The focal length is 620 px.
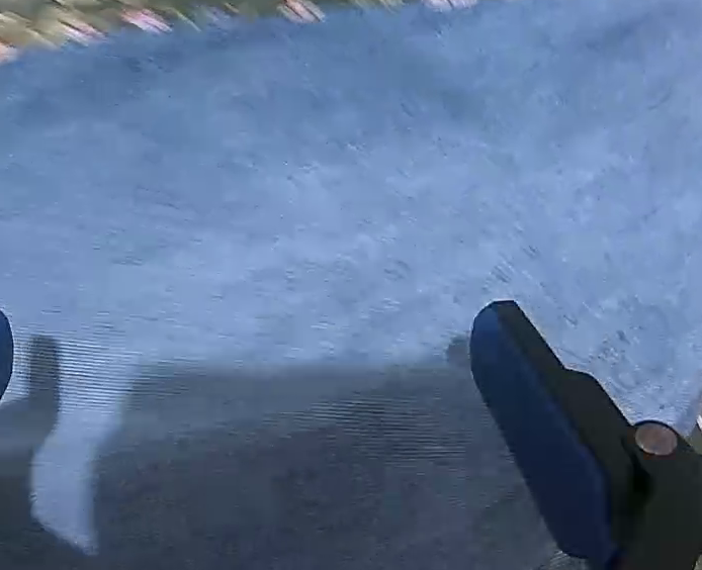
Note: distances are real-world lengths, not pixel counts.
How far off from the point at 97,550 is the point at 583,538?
9.3cm

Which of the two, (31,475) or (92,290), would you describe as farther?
(92,290)

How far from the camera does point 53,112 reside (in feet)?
0.514

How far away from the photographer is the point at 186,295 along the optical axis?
5.74 inches

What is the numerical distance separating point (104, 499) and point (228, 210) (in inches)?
3.11

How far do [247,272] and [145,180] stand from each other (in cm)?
3.8

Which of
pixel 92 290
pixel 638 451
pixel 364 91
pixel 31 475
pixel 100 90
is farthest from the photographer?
pixel 364 91

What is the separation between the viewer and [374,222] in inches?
6.58

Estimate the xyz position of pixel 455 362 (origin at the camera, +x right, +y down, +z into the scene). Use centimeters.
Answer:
(2.6, 2.0, 15.3)

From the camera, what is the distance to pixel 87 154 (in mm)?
156

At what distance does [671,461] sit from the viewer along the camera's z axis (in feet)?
0.255

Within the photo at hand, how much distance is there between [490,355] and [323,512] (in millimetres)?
50

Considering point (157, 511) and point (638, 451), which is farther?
point (157, 511)

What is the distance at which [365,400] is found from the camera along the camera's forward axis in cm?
14.4

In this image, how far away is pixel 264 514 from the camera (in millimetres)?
127

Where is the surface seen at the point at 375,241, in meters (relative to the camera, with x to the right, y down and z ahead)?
(0.007, -0.012, 0.165)

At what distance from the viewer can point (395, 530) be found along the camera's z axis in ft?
0.434
